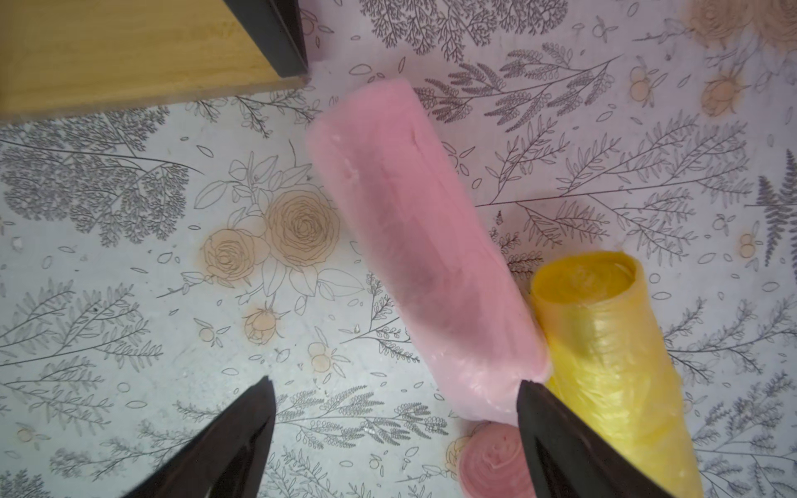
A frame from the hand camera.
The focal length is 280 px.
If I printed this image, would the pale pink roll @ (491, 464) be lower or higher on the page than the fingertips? Lower.
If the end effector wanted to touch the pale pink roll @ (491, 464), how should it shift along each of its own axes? Right: 0.049 m, down: 0.068 m and forward: 0.018 m.
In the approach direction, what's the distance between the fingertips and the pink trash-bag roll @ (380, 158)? Approx. 0.046 m.
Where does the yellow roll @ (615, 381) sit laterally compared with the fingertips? Right: 0.093 m.
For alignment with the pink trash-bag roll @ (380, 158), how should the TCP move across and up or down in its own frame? Left: 0.006 m and up: 0.068 m.
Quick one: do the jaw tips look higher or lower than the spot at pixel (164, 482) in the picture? Higher.
